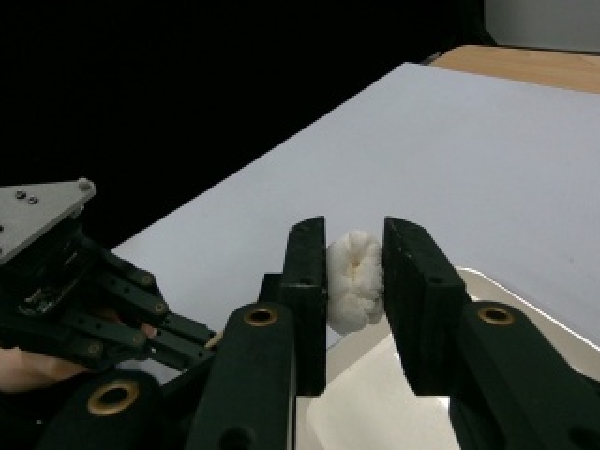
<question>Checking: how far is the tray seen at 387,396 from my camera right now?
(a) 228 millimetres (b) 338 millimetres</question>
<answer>(a)</answer>
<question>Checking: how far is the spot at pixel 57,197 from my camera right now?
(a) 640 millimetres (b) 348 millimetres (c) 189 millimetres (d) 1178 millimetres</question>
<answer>(c)</answer>
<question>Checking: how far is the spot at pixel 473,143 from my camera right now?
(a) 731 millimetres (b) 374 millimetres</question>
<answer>(b)</answer>
